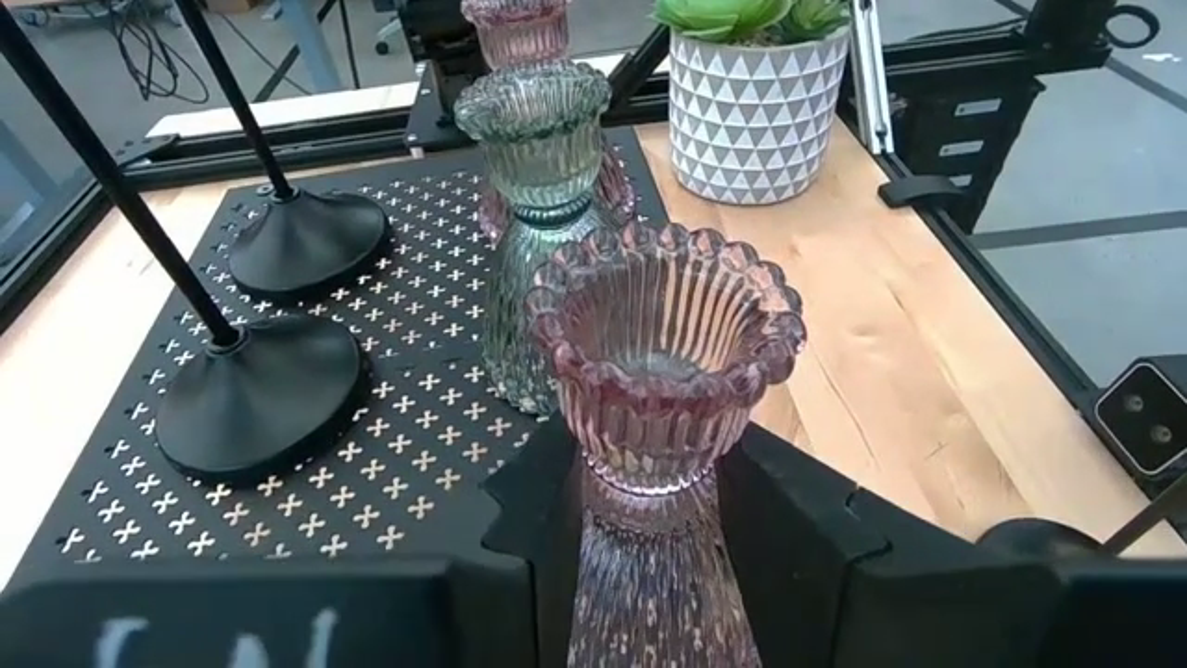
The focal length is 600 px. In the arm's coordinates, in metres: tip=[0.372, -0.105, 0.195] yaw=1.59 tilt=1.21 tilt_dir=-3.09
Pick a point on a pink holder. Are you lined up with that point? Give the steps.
Pink holder: pixel (661, 353)
Where the gripper would land if it went straight down: (653, 445)
Offset right in the picture ≈ 0.002 m
Offset up in the picture ≈ 0.004 m
Picture right, in the arm's axes = (cos(yaw), sin(yaw)) = (cos(1.59), sin(1.59)) = (-0.019, 1.000)
Picture up, in the arm's axes = (-sin(yaw), cos(yaw)) = (-1.000, -0.019)
Move = offset right · picture right + offset up · picture up = 0.002 · (-0.019, 1.000) + 0.004 · (-1.000, -0.019) = (-0.004, 0.002) m
New position = tip + move = (0.372, -0.105) + (-0.004, 0.002) = (0.368, -0.103) m
Length of the move = √((-0.004)² + 0.002²) = 0.004 m
Lined up (within 0.02 m)? 0.004 < 0.02, so yes
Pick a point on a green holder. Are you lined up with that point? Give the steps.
Green holder: pixel (538, 221)
Where the gripper would land if it went straight down: (653, 445)
Offset right in the picture ≈ -0.026 m
Offset up in the picture ≈ 0.075 m
Picture right, in the arm's axes = (cos(yaw), sin(yaw)) = (cos(1.59), sin(1.59)) = (-0.019, 1.000)
Picture up, in the arm's axes = (-sin(yaw), cos(yaw)) = (-1.000, -0.019)
Move = offset right · picture right + offset up · picture up = -0.026 · (-0.019, 1.000) + 0.075 · (-1.000, -0.019) = (-0.075, -0.027) m
New position = tip + move = (0.372, -0.105) + (-0.075, -0.027) = (0.297, -0.132) m
Length of the move = √((-0.075)² + (-0.027)²) = 0.080 m
Lined up (within 0.02 m)? 0.080 ≥ 0.02, so no
